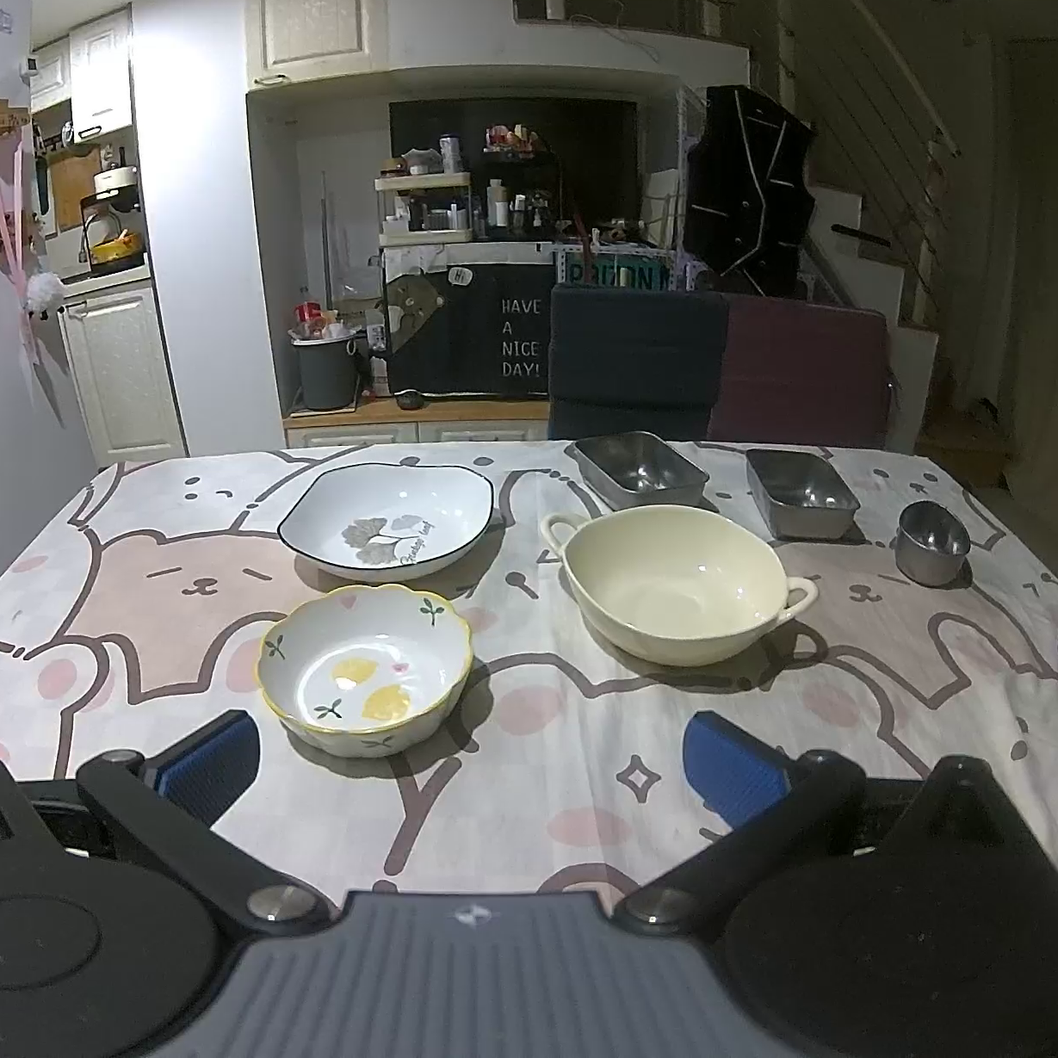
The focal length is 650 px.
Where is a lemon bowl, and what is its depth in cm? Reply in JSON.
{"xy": [365, 671], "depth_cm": 46.6}
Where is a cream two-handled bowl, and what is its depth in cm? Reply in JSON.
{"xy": [676, 585], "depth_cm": 55.0}
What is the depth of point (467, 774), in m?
0.394
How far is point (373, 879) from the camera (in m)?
0.331
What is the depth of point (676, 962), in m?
0.050
